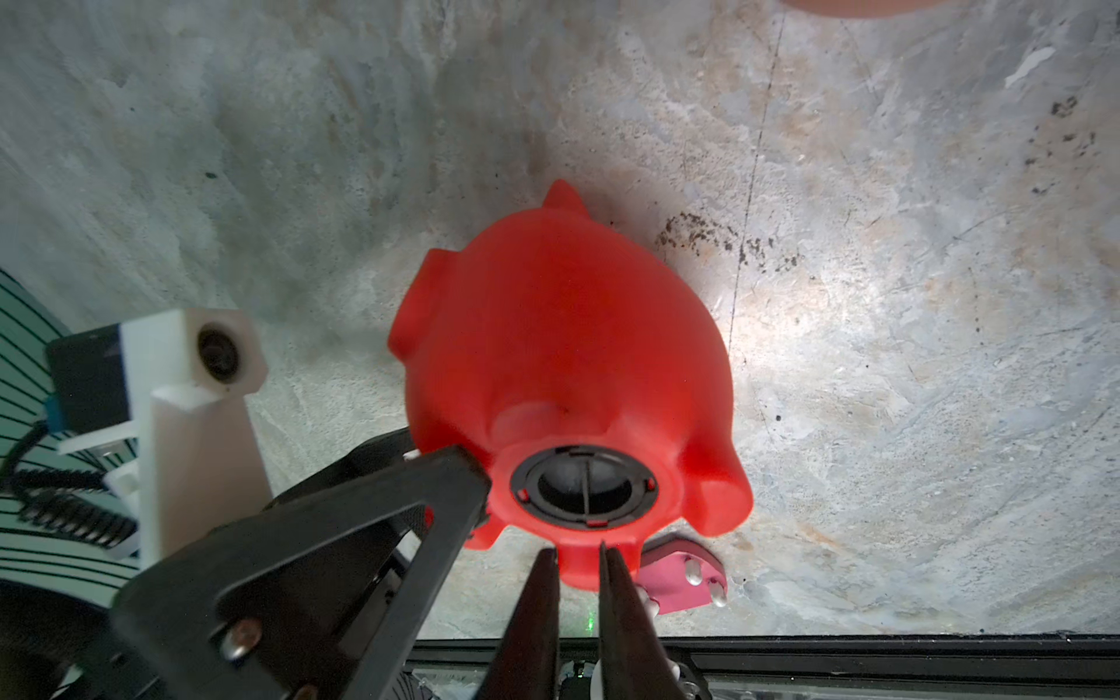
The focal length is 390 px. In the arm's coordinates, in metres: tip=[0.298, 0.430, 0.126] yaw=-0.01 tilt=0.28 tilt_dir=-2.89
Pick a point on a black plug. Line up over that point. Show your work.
Black plug: at (585, 485)
Going straight down, the gripper lands at: (597, 477)
Gap right in the image ~ -0.004 m
Gap up in the image ~ -0.004 m
Image right, in the arm's axes = (cos(yaw), sin(yaw)) = (cos(-0.01), sin(-0.01)) = (1.000, -0.010)
Image up, in the arm's axes = (-sin(yaw), cos(yaw)) = (0.010, 1.000)
Move = gap right * image right + gap up * image up = -0.004 * (1.000, -0.010) + (-0.004) * (0.010, 1.000) = (-0.004, -0.004) m
Goal = tip + move = (0.298, 0.430) + (-0.004, -0.004) = (0.294, 0.426) m
Distance to move = sqrt((-0.004)**2 + (-0.004)**2) = 0.006 m
Already lined up (within 0.02 m)? 0.006 < 0.02, so yes
